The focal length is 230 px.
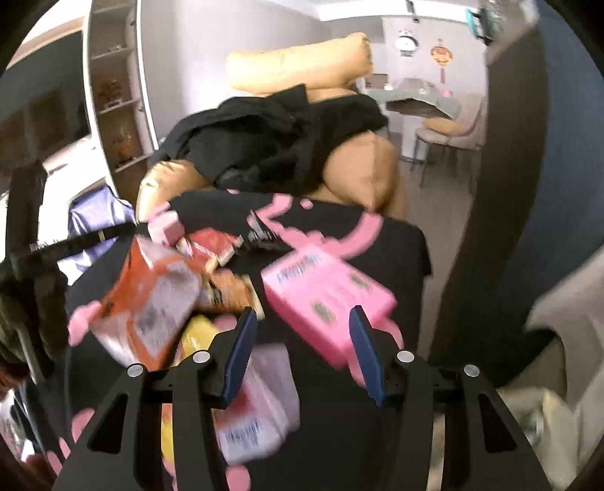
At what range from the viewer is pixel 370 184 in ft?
1.266

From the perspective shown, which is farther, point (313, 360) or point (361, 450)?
point (313, 360)

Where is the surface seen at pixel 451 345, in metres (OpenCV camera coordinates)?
(0.335, 0.204, 0.420)

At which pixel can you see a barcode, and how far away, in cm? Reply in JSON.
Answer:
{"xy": [243, 436], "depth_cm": 13.2}

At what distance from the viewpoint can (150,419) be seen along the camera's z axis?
4.8 cm

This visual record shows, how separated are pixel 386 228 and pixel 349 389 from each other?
0.262m

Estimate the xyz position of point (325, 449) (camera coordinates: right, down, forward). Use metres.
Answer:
(0.018, 0.153, 0.135)

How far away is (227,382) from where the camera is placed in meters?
0.065

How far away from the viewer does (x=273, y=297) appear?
22.7cm

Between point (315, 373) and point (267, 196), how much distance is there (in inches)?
13.58

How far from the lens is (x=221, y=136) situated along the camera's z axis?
51.9 cm

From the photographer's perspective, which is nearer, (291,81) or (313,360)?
(313,360)

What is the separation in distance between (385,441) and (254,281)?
0.749 ft

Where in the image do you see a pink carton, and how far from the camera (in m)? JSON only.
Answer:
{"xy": [328, 302], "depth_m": 0.194}

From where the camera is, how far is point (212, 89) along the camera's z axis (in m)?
1.863

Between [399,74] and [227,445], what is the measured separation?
14.775ft

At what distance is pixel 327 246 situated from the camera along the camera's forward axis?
0.332 m

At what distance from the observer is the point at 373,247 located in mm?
325

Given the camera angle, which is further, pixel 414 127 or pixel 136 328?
pixel 414 127
